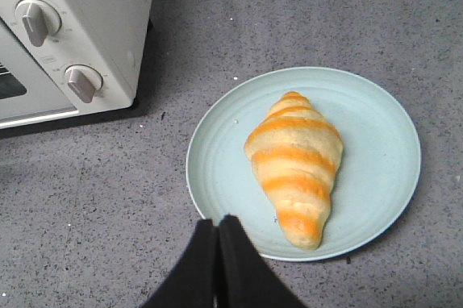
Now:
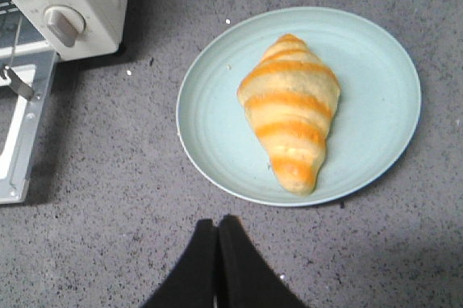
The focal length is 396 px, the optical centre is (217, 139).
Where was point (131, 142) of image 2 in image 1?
[142, 193]
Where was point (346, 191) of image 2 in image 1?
[352, 246]
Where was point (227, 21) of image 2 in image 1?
[235, 78]
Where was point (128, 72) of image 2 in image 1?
[141, 125]
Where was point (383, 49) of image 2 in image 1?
[383, 107]
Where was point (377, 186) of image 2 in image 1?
[383, 241]
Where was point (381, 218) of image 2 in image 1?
[387, 274]
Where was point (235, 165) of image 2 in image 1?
[242, 218]
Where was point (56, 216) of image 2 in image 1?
[67, 268]
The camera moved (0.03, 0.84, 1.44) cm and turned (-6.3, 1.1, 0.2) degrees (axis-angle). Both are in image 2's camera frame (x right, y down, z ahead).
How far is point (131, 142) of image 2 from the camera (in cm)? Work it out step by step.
Match in image 1: (142, 193)
Lens distortion: small
Without the rotation = (142, 193) rotated by (6.3, -1.1, -0.2) degrees = (135, 150)
Disparity in y = 150 − 142 = 8 px, too small to triangulate
Depth by eye ≈ 38.0 cm
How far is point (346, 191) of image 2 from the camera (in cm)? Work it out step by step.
Match in image 1: (352, 246)
Lens distortion: small
Without the rotation = (352, 246) rotated by (6.3, -1.1, -0.2) degrees = (341, 199)
Disparity in y = 199 − 191 = 8 px, too small to triangulate
Depth by eye ≈ 28.3 cm
